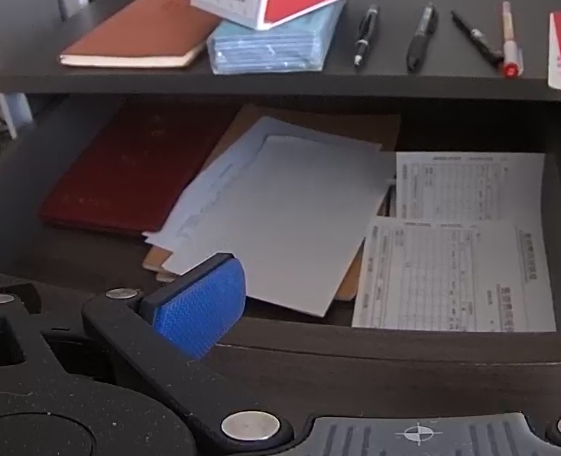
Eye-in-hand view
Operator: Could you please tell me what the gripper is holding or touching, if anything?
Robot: Nothing that can be seen.
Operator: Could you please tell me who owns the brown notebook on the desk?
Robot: I can't tell from the photo.
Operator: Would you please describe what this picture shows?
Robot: A black and blue gripper is in front of an open dark drawer containing papers, printed forms and a dark red folder or book, with pens, a brown notebook and a plastic-wrapped blue pack on the surface above.
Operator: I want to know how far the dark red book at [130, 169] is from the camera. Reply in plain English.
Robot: It's about 61.1cm away.
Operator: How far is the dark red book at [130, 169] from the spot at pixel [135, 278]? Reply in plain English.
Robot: 15.2cm or so.
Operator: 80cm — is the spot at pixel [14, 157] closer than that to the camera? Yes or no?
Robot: yes
